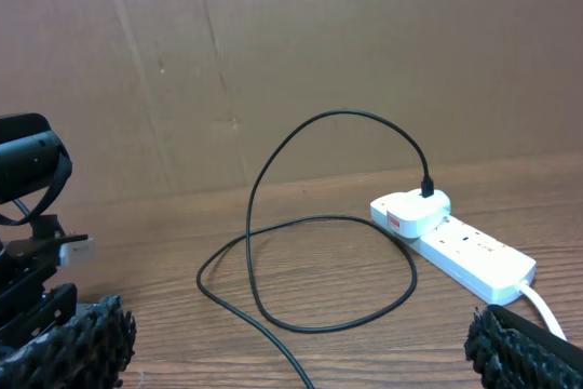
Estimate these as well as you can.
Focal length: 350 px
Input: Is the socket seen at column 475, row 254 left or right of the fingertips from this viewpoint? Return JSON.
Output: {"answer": "right"}
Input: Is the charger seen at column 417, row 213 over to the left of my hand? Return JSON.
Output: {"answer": false}
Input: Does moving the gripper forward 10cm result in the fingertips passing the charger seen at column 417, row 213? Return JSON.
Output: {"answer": false}
